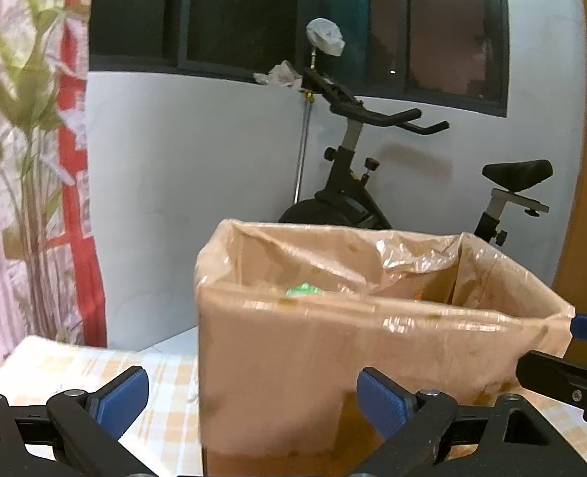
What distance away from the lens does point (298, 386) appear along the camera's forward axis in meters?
0.225

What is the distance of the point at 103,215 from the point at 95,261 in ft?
1.147

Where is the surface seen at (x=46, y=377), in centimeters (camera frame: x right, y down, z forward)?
(-32.3, 17.7, 39.7)

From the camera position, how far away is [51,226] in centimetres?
57.8

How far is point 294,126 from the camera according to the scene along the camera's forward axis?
1.673m

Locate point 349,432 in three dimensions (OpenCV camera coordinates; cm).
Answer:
(4.3, 13.4, 23.9)

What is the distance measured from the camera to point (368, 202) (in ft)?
4.387

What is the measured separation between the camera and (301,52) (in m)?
1.706

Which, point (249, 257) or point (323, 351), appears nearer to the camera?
point (323, 351)

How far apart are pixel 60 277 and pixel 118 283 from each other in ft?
1.755

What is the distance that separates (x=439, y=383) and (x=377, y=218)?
44.38 inches

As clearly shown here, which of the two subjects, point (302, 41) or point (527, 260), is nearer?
point (527, 260)

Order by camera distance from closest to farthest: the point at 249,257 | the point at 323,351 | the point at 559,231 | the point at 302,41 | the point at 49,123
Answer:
the point at 323,351, the point at 249,257, the point at 49,123, the point at 559,231, the point at 302,41

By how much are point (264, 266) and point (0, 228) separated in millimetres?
404

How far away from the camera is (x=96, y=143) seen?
960 millimetres

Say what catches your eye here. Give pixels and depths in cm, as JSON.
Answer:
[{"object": "plastic-lined cardboard box", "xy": [340, 345], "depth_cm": 21.6}]

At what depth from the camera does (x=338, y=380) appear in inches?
8.88

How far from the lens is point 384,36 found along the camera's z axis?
1590 millimetres
